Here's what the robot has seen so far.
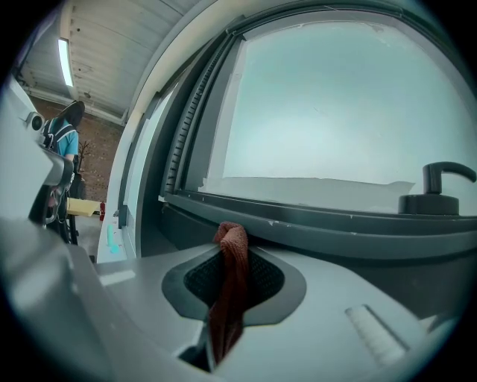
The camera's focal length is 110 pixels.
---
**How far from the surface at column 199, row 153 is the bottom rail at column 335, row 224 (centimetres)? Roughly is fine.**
Approx. 25 centimetres

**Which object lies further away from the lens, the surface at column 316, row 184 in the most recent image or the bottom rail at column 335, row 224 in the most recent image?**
The surface at column 316, row 184 in the most recent image

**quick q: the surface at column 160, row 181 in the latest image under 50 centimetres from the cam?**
Yes

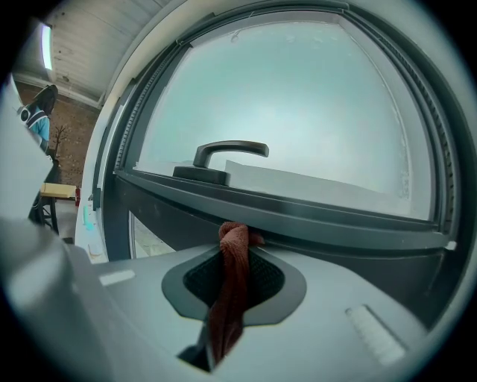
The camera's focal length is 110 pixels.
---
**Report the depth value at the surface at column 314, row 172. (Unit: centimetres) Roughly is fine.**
Approx. 14 centimetres

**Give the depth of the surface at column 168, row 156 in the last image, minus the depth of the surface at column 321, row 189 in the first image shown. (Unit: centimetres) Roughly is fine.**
14 centimetres

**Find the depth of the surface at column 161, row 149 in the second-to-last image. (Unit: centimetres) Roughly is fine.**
Approx. 21 centimetres

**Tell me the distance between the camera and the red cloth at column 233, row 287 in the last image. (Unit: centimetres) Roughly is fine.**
Approx. 7 centimetres

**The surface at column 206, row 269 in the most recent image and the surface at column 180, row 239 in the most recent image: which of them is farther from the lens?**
The surface at column 180, row 239 in the most recent image

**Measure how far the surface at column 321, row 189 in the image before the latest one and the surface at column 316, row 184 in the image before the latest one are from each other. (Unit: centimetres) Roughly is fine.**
Approx. 1 centimetre

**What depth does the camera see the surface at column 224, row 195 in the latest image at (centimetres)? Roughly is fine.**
Approx. 12 centimetres

